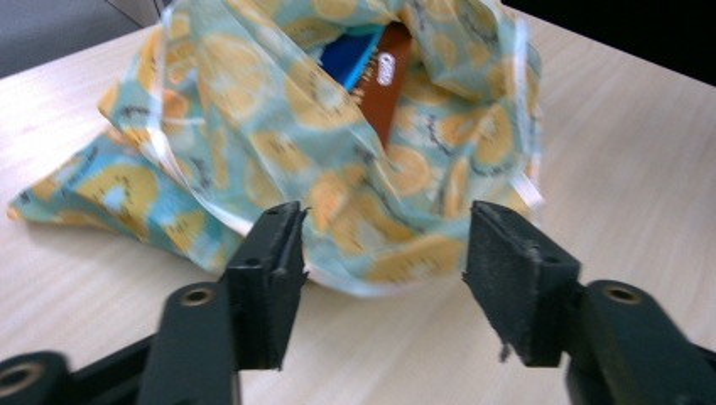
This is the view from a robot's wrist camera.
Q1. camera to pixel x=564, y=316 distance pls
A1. Roughly 7 cm from the viewpoint.

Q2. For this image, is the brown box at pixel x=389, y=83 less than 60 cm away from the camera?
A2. yep

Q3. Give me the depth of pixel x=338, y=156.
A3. That's 21 cm.

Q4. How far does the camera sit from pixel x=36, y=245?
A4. I'd estimate 23 cm.

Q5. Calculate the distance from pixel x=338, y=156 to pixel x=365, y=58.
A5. Around 10 cm, point to point.

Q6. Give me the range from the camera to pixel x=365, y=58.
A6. Approximately 27 cm.

